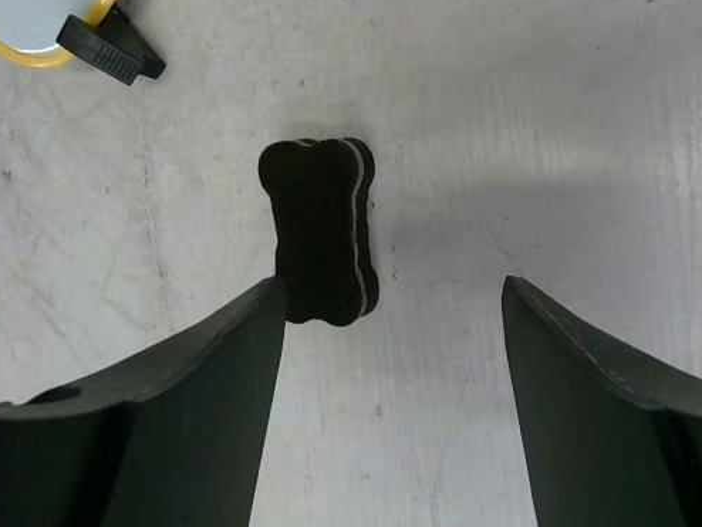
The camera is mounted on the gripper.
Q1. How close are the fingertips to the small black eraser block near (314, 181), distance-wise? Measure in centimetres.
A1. 7.2 cm

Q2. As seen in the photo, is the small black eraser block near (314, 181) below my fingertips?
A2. no

